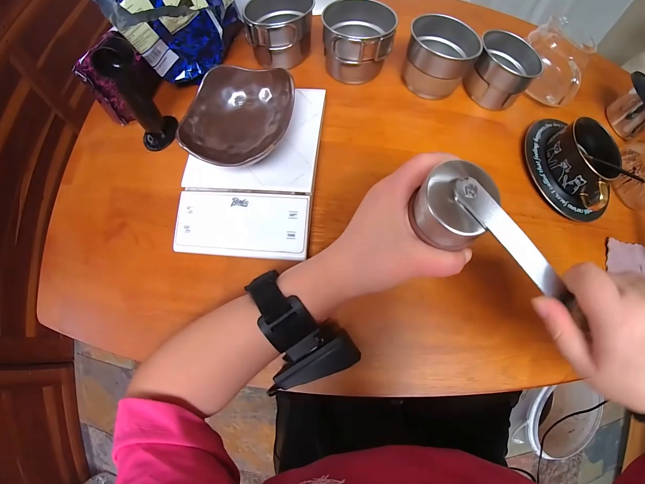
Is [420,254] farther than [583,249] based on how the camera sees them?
No

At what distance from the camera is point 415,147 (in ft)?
1.076

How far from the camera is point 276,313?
8.58 inches

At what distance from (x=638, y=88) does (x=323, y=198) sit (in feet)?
1.588

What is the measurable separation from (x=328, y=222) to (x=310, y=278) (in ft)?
0.322

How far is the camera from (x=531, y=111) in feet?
1.113

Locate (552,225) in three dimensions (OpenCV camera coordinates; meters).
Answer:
(0.263, -0.020, 0.301)

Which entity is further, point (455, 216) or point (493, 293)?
point (493, 293)

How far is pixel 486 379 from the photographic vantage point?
264 millimetres

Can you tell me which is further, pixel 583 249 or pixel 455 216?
pixel 583 249

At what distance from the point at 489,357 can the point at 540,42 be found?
398 millimetres

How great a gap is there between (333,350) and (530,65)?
39.6 centimetres

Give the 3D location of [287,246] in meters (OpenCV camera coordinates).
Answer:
(-0.031, 0.004, 0.280)

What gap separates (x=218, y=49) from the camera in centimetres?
33.2

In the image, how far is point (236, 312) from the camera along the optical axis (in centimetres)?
22.3

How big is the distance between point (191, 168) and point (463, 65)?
307 millimetres

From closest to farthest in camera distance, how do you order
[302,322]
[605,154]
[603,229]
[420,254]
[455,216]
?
[455,216] < [420,254] < [302,322] < [605,154] < [603,229]

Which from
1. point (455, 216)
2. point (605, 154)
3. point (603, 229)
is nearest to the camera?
point (455, 216)

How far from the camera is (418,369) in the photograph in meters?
0.272

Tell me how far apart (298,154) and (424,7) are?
1.122ft

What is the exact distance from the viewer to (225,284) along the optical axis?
0.301m

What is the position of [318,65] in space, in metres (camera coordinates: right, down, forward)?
(-0.014, -0.222, 0.364)

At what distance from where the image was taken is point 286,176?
0.952 feet
